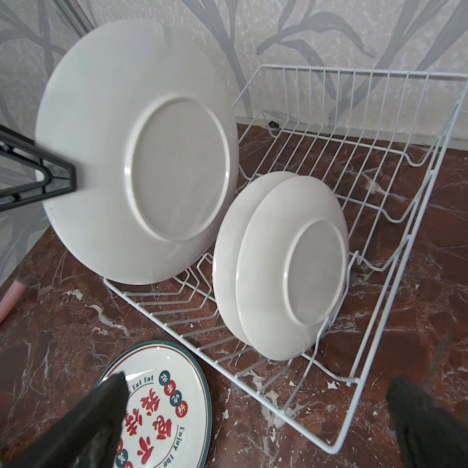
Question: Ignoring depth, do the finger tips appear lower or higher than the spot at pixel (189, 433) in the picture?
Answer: Higher

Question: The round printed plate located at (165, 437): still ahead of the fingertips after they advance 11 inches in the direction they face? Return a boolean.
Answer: False

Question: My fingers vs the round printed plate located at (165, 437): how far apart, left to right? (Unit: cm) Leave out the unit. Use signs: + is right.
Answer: -11.3

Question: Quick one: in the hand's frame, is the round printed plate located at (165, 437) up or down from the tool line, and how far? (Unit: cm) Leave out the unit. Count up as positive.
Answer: -29.1

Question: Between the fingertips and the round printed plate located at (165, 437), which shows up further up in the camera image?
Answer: The fingertips

